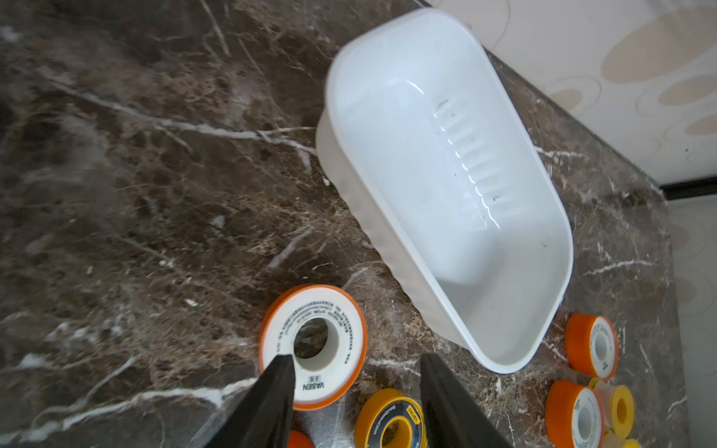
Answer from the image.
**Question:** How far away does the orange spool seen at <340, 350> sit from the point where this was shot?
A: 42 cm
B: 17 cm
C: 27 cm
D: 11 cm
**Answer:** B

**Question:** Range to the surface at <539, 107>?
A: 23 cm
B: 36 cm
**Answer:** B

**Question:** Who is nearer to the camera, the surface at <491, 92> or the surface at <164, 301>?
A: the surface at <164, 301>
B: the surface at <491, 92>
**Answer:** A

